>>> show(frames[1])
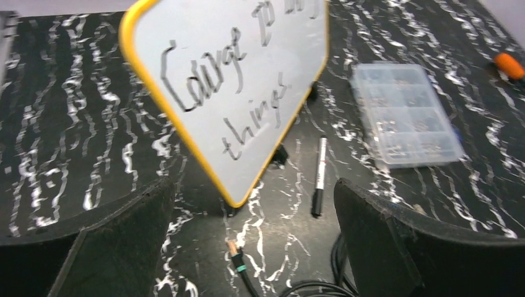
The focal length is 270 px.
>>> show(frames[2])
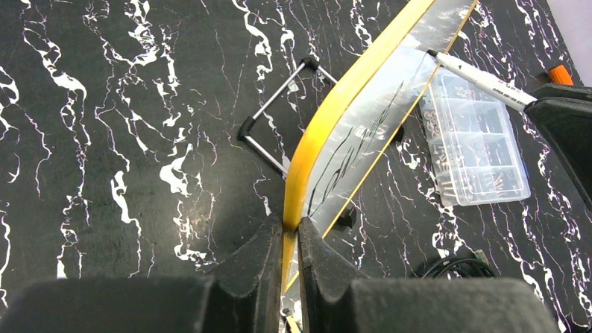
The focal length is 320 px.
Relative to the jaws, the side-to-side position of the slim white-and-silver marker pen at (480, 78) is 11.7 centimetres right.
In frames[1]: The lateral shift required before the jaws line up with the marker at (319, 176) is 10.1 centimetres right.
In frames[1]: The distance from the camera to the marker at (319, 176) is 43.0 centimetres.
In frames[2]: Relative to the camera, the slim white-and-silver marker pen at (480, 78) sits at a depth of 19.7 centimetres.
